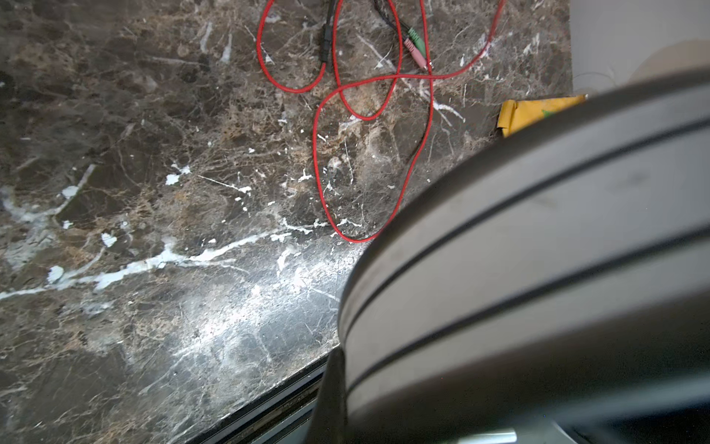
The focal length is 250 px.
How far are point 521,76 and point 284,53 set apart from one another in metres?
0.351

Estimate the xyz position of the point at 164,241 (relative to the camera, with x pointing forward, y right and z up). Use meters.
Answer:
(0.211, -0.159, -0.015)

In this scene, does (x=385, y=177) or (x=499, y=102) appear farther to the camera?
(x=499, y=102)

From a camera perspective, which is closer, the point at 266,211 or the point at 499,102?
the point at 266,211

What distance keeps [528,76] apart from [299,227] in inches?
15.92

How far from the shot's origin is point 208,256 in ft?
0.741

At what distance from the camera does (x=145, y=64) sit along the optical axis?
0.192 metres

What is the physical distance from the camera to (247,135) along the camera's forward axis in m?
0.227

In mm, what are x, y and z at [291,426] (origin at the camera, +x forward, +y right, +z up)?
(281, -68, -216)

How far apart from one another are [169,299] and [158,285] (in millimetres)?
15

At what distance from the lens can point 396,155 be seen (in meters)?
0.296

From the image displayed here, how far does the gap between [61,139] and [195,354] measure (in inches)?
7.45

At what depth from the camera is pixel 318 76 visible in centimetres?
24.4

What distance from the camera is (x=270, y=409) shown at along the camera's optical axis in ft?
0.888

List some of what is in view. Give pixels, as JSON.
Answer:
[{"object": "thin red cable", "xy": [319, 161]}]

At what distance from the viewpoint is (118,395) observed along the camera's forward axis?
21.0 cm

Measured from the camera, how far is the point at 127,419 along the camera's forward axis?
0.707 ft

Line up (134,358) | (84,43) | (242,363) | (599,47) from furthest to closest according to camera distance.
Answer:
(599,47)
(242,363)
(134,358)
(84,43)
